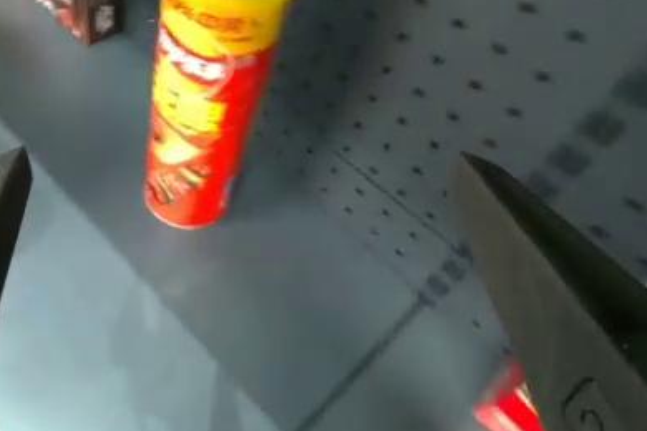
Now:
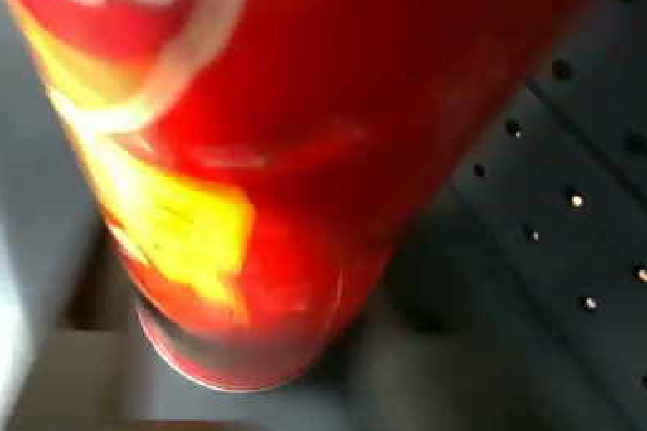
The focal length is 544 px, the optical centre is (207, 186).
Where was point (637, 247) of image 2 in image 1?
[314, 141]
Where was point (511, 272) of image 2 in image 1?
[285, 171]
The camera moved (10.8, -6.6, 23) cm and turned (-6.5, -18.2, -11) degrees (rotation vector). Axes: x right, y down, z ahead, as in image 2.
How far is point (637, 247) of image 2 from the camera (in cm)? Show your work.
In image 1: (314, 141)
Lens distortion: small
Without the rotation = (314, 141) rotated by (6.5, 18.2, 11) degrees = (530, 111)
Shift in y = 111 - 247 = -136 px
Pixels from centre = 111 - 186 = -75 px
Depth = (focal length · move down - pixels from centre · move ahead) / shift = (544 · (-6.6) - (-75) · 23) / (-136) = (-3590.4 - (-1725)) / (-136) = -1865.4 / (-136) = 13.7 cm
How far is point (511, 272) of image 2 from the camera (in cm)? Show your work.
In image 1: (285, 171)
Lens distortion: small
Without the rotation = (285, 171) rotated by (6.5, 18.2, 11) degrees = (485, 139)
Shift in y = 139 - 272 = -133 px
Pixels from centre = 139 - 186 = -47 px
Depth = (focal length · move down - pixels from centre · move ahead) / shift = (544 · (-6.6) - (-47) · 23) / (-133) = (-3590.4 - (-1081)) / (-133) = -2509.4 / (-133) = 18.9 cm
